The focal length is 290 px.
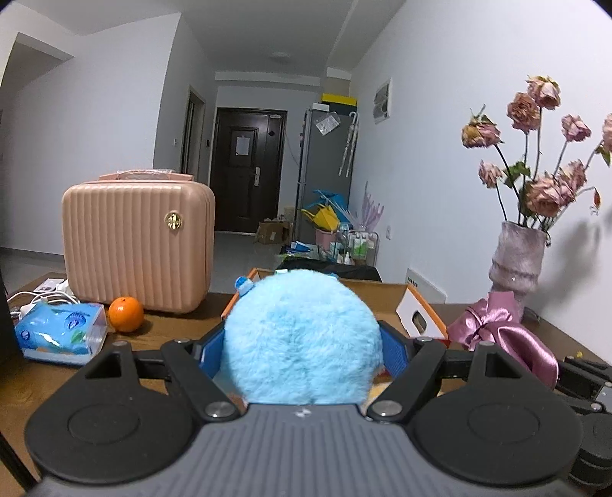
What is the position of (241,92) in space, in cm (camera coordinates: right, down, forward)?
(-104.2, -269.7, 410.1)

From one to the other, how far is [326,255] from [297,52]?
2700mm

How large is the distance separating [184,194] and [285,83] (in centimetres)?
438.6

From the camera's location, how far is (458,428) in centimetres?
4.7

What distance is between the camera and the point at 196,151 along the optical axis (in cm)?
362.1

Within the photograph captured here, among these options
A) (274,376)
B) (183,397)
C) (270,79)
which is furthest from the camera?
(270,79)

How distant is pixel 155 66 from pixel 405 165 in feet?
8.018

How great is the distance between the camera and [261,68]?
3646mm

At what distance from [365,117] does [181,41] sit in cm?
211.1

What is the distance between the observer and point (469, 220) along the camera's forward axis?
1040mm

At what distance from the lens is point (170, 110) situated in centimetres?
243.7

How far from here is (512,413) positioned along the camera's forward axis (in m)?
0.047

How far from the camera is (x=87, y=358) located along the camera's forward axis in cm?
28.5

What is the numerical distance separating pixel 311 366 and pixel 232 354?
0.033m

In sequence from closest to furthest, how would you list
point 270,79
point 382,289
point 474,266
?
point 382,289 → point 474,266 → point 270,79

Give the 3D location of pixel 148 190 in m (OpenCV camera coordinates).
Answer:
(-0.253, -0.107, 0.407)

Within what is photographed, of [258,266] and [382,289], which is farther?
[258,266]

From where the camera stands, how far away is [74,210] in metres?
0.390

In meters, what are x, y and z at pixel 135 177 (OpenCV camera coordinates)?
(-0.326, -0.152, 0.469)

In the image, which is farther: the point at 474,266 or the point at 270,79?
the point at 270,79

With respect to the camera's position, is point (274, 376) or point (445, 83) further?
point (445, 83)

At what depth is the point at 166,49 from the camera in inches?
78.33

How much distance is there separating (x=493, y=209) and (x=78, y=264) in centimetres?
124.0
